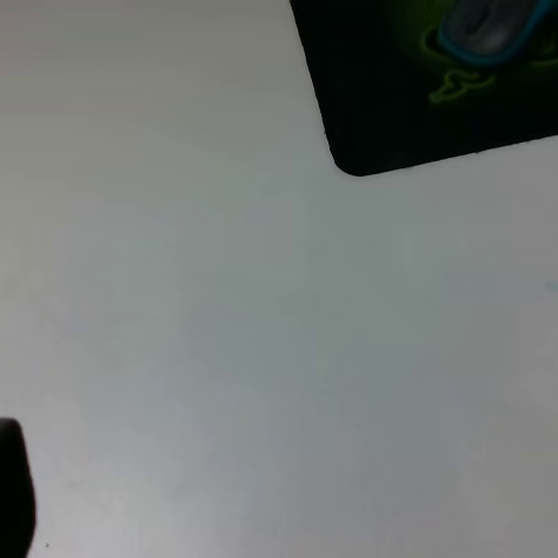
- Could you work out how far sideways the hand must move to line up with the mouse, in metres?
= 0.121 to the right
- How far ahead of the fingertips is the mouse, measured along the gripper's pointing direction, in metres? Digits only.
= 0.403
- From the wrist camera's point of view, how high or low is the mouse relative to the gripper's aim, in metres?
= 0.044 up
